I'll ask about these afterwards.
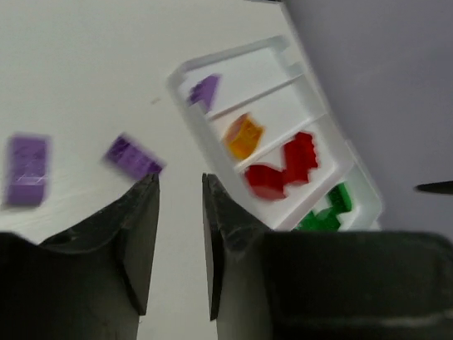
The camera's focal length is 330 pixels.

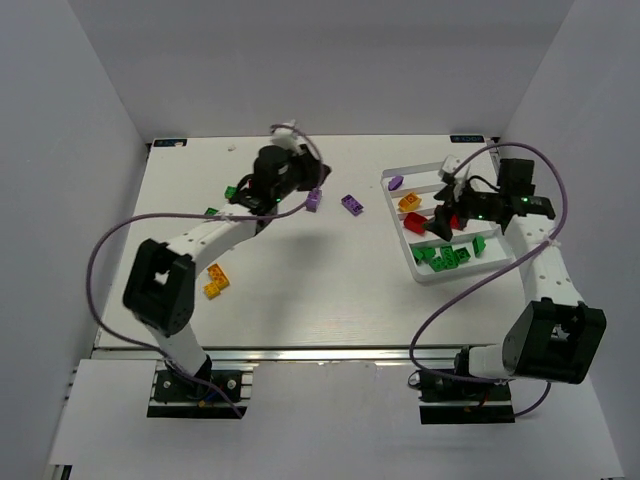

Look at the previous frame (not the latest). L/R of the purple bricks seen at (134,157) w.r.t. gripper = left
